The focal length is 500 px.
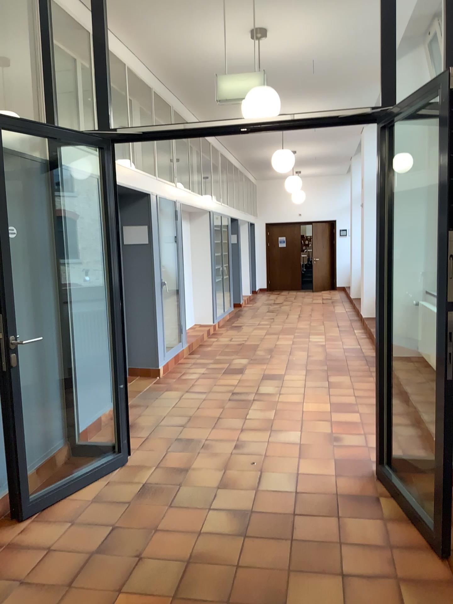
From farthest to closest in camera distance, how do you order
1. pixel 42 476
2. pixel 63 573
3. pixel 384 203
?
pixel 42 476 → pixel 384 203 → pixel 63 573

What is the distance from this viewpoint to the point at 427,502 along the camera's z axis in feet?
9.16

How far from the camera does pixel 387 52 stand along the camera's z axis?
3.08 metres

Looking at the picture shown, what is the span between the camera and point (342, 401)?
15.6ft

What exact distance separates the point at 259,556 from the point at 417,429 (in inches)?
81.3

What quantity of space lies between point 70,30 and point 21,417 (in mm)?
3248

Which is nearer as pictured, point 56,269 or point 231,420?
point 56,269

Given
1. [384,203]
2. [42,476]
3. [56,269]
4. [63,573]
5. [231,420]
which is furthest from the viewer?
[231,420]

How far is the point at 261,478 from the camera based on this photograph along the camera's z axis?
10.7 feet

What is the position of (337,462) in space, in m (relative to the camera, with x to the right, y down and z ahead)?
(0.77, 1.15, 3.47)

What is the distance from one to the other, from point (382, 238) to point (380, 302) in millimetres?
403

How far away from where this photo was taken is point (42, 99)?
3.52 m

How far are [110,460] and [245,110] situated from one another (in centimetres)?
254

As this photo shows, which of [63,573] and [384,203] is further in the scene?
[384,203]

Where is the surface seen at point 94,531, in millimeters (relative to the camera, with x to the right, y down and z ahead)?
(-715, 1284, 2740)

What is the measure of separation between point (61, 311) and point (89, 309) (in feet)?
1.59

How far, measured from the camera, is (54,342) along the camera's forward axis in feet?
11.8

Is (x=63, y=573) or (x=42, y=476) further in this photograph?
(x=42, y=476)

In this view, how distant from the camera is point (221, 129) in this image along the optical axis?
3414 mm

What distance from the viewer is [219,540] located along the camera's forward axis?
8.57 ft

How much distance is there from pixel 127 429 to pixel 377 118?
2.76m

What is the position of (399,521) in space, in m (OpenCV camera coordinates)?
(0.95, 1.24, 2.76)

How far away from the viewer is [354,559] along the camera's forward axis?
2.44 m
